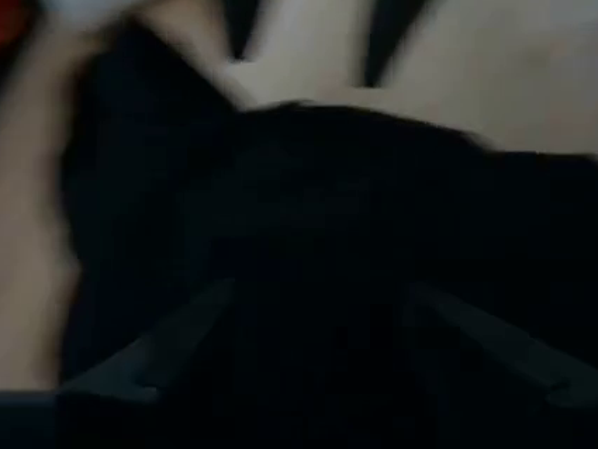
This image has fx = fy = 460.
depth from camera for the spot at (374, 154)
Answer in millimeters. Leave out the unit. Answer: 170
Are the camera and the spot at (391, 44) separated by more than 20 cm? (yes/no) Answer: no
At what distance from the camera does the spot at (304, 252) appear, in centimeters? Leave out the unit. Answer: 16.3
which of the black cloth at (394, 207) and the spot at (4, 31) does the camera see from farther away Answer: spot at (4, 31)
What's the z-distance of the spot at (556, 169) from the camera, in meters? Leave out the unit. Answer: 0.154
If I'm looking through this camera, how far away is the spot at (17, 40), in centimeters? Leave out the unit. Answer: 46.6
